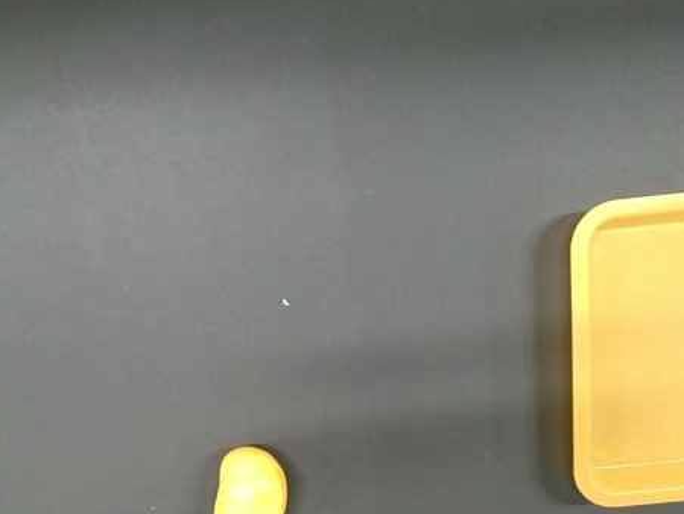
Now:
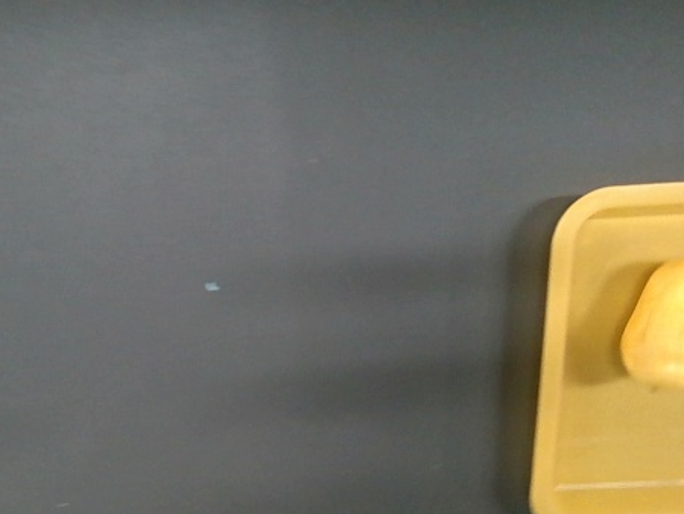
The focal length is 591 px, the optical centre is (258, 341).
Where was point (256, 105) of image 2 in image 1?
[318, 151]
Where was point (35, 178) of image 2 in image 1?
[136, 218]
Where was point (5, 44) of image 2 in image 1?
[114, 112]
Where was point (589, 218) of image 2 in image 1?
[598, 228]
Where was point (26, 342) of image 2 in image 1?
[123, 359]
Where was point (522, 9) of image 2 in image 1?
[528, 68]
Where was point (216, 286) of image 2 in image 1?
[288, 302]
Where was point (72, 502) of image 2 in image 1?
[160, 505]
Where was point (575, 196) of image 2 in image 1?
[585, 211]
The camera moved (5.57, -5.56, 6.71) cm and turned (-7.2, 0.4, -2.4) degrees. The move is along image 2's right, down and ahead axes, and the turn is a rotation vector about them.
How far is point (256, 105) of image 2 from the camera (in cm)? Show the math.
Match in image 1: (318, 151)
Lens distortion: small
With the camera's turn undone = (318, 151) rotated by (7.2, -0.4, 2.4) degrees = (327, 68)
Disparity in x = 327 - 256 = 71 px
Pixels from centre = 327 - 258 = 69 px
Depth = (focal length * move right - pixels from centre * move ahead) / disparity = (591 * 5.57 - 69 * 6.71) / 71 = (3291.87 - 462.99) / 71 = 2828.88 / 71 = 39.8 cm
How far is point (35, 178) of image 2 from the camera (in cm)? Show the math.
Match in image 1: (136, 218)
Lens distortion: small
With the camera's turn undone = (136, 218) rotated by (7.2, -0.4, 2.4) degrees = (134, 132)
Disparity in x = 134 - 35 = 99 px
Pixels from centre = 134 - 258 = -124 px
Depth = (focal length * move right - pixels from centre * move ahead) / disparity = (591 * 5.57 - (-124) * 6.71) / 99 = (3291.87 - (-832.04)) / 99 = 4123.91 / 99 = 41.7 cm
